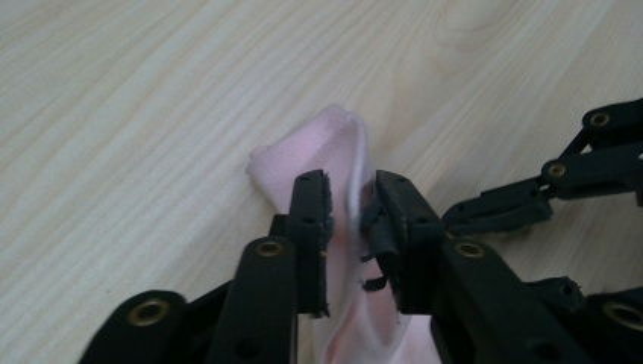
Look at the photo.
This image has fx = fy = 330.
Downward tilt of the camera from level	72°
